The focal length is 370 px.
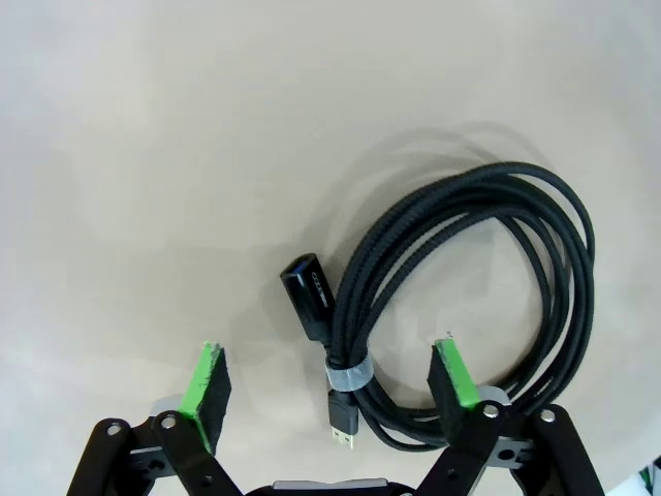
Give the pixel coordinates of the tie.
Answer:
(349,376)

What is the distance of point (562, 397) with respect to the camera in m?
0.194

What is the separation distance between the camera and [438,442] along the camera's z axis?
0.165 m

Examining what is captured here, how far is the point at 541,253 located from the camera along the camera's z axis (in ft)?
0.522

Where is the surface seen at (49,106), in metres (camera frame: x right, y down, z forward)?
(-0.113, -0.059, 0.112)

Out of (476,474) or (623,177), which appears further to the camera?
(623,177)

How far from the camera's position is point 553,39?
0.130 m

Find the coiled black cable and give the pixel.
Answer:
[484,299]

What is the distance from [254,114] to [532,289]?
5.83 inches

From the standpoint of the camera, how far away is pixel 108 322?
0.465ft

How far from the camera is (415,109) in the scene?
0.437 feet

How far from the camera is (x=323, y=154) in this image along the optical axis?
0.440 ft

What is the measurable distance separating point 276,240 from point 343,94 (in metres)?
0.060

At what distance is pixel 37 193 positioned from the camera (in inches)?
4.77

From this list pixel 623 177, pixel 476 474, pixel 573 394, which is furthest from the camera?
pixel 573 394

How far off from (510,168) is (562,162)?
47 millimetres

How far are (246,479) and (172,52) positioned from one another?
0.208 metres

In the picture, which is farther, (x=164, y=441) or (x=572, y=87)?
(x=572, y=87)

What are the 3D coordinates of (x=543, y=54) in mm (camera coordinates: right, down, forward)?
(96, -90, 131)
